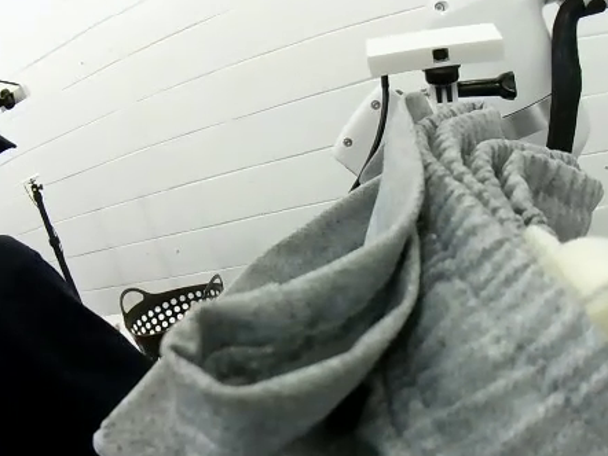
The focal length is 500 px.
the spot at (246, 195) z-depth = 75 inches
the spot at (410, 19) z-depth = 62 inches
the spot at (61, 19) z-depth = 72 inches
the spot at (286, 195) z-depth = 73 inches
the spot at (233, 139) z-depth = 73 inches
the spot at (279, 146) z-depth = 71 inches
